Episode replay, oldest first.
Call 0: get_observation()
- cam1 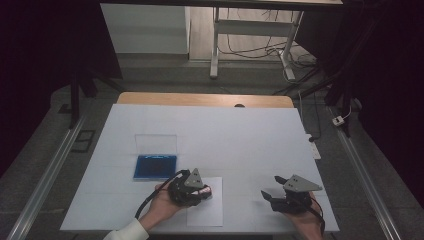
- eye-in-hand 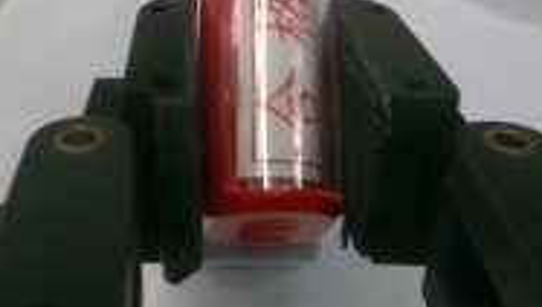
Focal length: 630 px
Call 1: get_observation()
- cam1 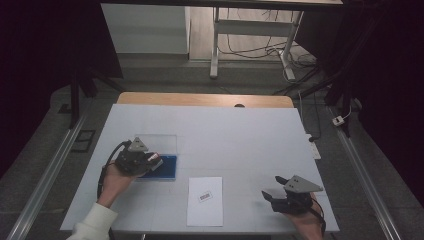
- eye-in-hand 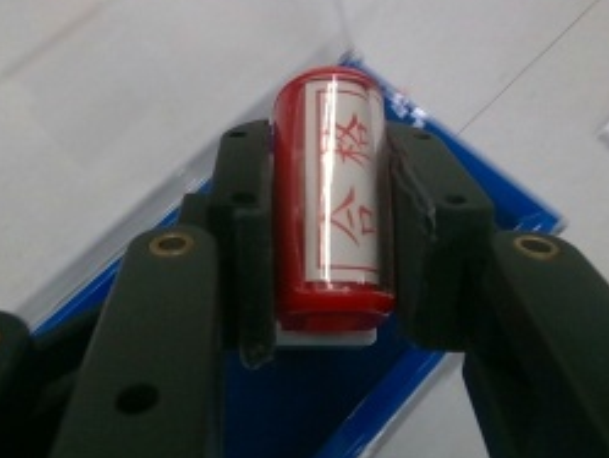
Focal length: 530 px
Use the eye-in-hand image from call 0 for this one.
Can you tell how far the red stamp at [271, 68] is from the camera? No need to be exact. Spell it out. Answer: ninety-eight millimetres
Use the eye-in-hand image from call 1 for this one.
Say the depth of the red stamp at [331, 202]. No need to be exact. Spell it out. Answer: ninety-eight millimetres
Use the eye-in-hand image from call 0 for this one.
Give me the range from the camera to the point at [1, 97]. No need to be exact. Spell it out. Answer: one hundred twenty-nine millimetres
